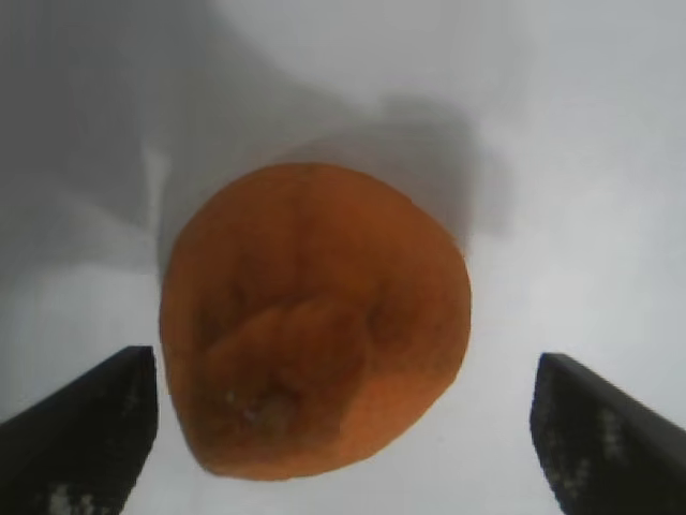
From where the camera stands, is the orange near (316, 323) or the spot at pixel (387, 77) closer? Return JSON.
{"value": "orange near (316, 323)"}
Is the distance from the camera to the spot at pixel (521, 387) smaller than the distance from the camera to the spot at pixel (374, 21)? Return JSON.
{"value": false}
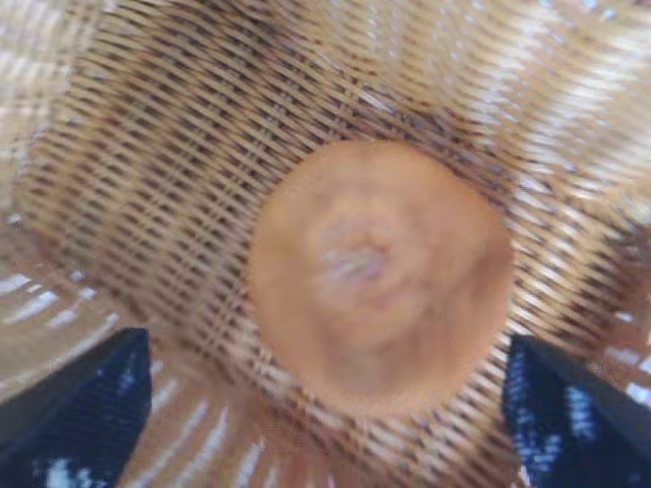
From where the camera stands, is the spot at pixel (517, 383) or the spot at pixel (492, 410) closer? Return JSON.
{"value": "spot at pixel (517, 383)"}
